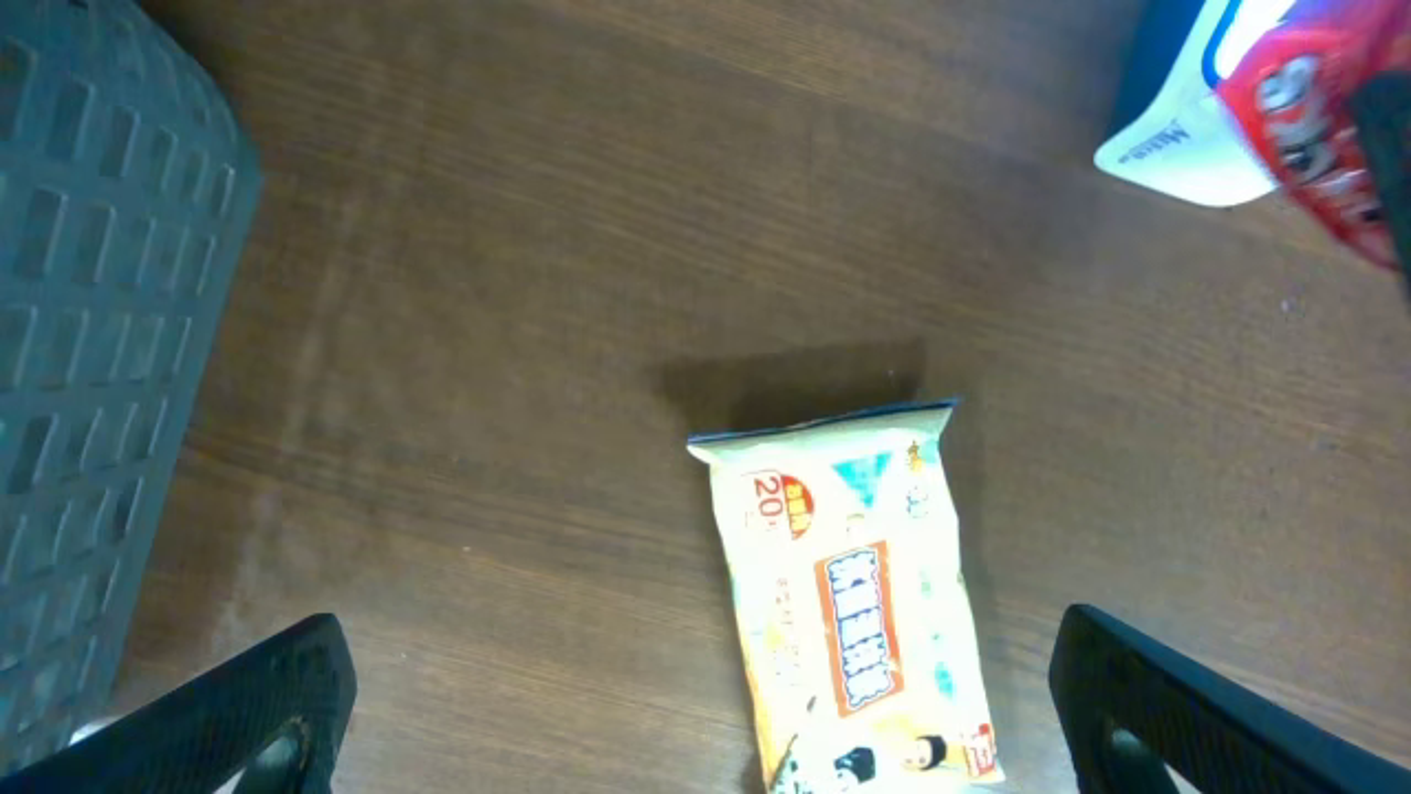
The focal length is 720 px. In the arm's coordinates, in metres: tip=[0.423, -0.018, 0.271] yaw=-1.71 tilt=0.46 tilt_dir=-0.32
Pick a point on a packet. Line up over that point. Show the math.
Packet: pixel (830, 495)
Spot straight below the gripper: (657, 458)
Offset right in the image ≈ 0.082 m
Offset up in the image ≈ -0.015 m
Image right, in the arm's axes = (cos(yaw), sin(yaw)) = (cos(-1.71), sin(-1.71)) = (-0.139, -0.990)
Image up, in the arm's axes = (-sin(yaw), cos(yaw)) = (0.990, -0.139)
Move = offset right × image right + offset up × image up = 0.082 × (-0.139, -0.990) + (-0.015) × (0.990, -0.139) = (-0.026, -0.079) m
New position = tip + move = (0.423, -0.018) + (-0.026, -0.079) = (0.397, -0.097) m
Length of the move = √((-0.026)² + (-0.079)²) = 0.083 m
Lined up to begin with (within 0.02 m)? 0.083 ≥ 0.02, so no
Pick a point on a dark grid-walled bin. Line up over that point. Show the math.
Dark grid-walled bin: pixel (128, 168)
Spot straight below the gripper: (657, 458)
Offset right in the image ≈ -0.183 m
Offset up in the image ≈ 0.110 m
Image right, in the arm's axes = (cos(yaw), sin(yaw)) = (cos(-1.71), sin(-1.71)) = (-0.139, -0.990)
Image up, in the arm's axes = (-sin(yaw), cos(yaw)) = (0.990, -0.139)
Move = offset right × image right + offset up × image up = -0.183 × (-0.139, -0.990) + 0.110 × (0.990, -0.139) = (0.134, 0.166) m
New position = tip + move = (0.423, -0.018) + (0.134, 0.166) = (0.557, 0.148) m
Length of the move = √(0.134² + 0.166²) = 0.213 m
Lined up to begin with (within 0.02 m)? 0.213 ≥ 0.02, so no
